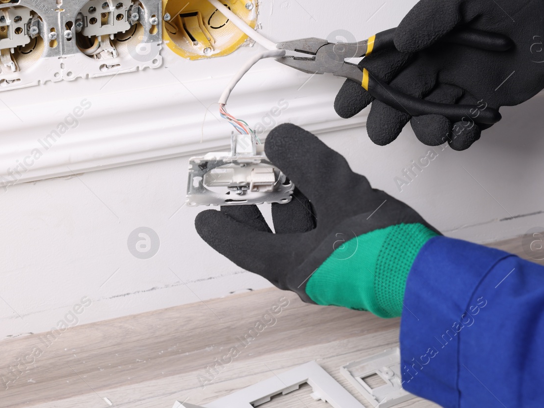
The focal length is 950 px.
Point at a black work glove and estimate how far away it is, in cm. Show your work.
Pixel: (323, 230)
Edges: (205, 210), (411, 265)
Size in pixels = sqrt((411 - 205)**2 + (265 - 210)**2) = 213 px
Real size ~ 13.9 cm
Distance from the camera = focal length * real size / size in pixels = 950 * 13.9 / 213 = 62.0 cm
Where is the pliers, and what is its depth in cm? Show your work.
Pixel: (377, 88)
Edges: (277, 57), (498, 111)
Size in pixels = sqrt((498 - 277)**2 + (111 - 57)**2) = 228 px
Real size ~ 17.4 cm
Distance from the camera = focal length * real size / size in pixels = 950 * 17.4 / 228 = 72.5 cm
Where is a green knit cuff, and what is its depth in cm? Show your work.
Pixel: (371, 271)
Edges: (317, 302), (435, 233)
Size in pixels = sqrt((435 - 317)**2 + (302 - 233)**2) = 137 px
Real size ~ 8.8 cm
Distance from the camera = focal length * real size / size in pixels = 950 * 8.8 / 137 = 61.0 cm
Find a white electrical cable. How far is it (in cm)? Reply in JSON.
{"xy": [235, 19], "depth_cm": 76.0}
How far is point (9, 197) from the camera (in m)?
0.767
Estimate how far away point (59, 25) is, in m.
0.725
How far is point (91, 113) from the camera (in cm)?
75.3
